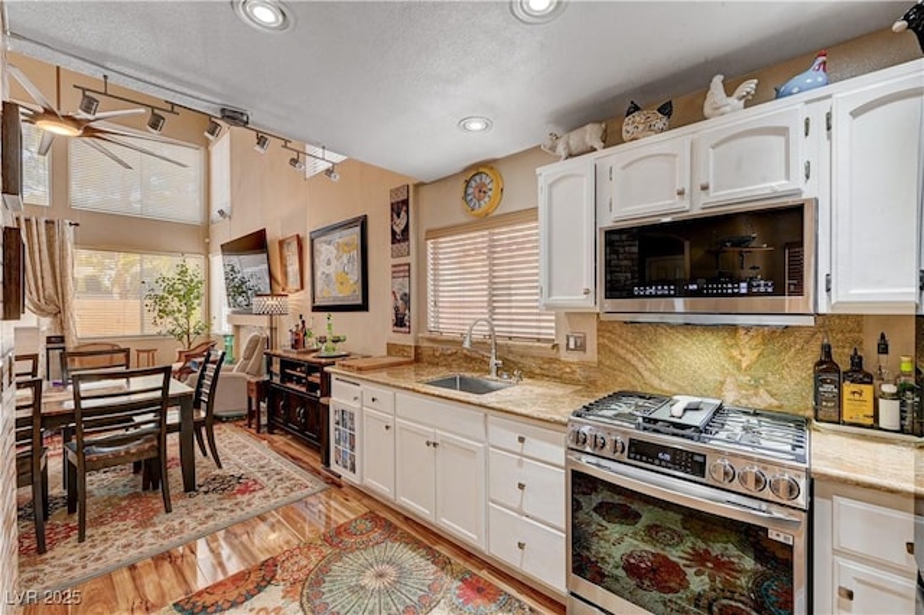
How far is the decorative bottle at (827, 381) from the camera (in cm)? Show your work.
Edges: (827, 339), (827, 422)
True size ≈ 33.6 cm
Size in the image = 422 − 339 = 83 px
Focal length ≈ 410 px
Depth = focal length × true size / size in the image = 410 × 33.6 / 83 = 166.0 cm
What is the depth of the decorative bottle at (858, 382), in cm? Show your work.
Edges: (856, 347), (856, 426)
True size ≈ 30.5 cm
Size in the image = 426 − 347 = 79 px
Depth = focal length × true size / size in the image = 410 × 30.5 / 79 = 158.3 cm
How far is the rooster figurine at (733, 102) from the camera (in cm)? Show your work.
Edges: (705, 94), (754, 94)
True size ≈ 20.8 cm
Size in the image = 754 − 705 = 49 px
Depth = focal length × true size / size in the image = 410 × 20.8 / 49 = 174.0 cm
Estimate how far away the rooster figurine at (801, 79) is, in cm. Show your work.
Edges: (775, 98), (827, 55)
True size ≈ 25.9 cm
Size in the image = √((827 − 775)² + (98 − 55)²) = 67 px
Depth = focal length × true size / size in the image = 410 × 25.9 / 67 = 158.5 cm
